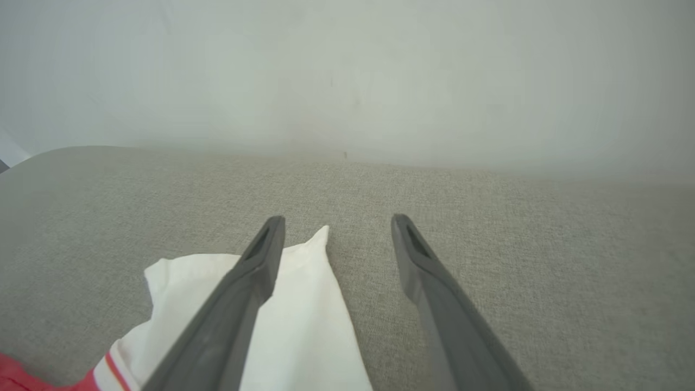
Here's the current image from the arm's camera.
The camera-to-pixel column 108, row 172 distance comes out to 32.7 cm.
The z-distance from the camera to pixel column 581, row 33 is 26.1 cm.
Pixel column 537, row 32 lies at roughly 27.4 cm from the camera.
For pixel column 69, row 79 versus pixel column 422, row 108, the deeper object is pixel column 69, row 79.
